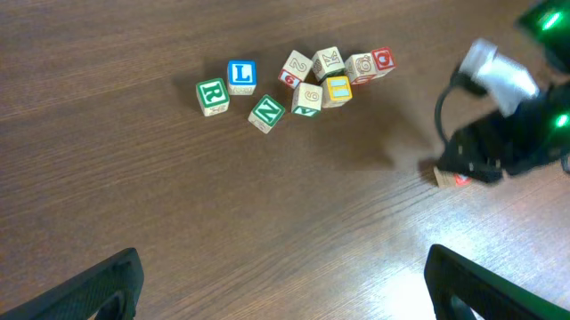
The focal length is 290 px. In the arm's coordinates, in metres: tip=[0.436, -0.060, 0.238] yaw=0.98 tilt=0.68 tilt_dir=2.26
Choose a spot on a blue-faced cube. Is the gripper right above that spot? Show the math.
Blue-faced cube: pixel (242, 76)
Where the gripper would land: (234, 229)
Error right in the picture ≈ -0.001 m
Error up in the picture ≈ 0.173 m
Picture right, in the arm's axes = (cos(yaw), sin(yaw)) = (cos(0.98), sin(0.98)) = (0.557, 0.830)
Picture up, in the arm's axes = (-sin(yaw), cos(yaw)) = (-0.830, 0.557)
Move = error right × picture right + error up × picture up = -0.001 × (0.557, 0.830) + 0.173 × (-0.830, 0.557) = (-0.144, 0.096) m
Target = tip + move = (0.436, -0.060) + (-0.144, 0.096) = (0.292, 0.036) m
Distance to move = √((-0.144)² + 0.096²) = 0.173 m
Lined up (within 0.02 m)? 0.173 ≥ 0.02, so no
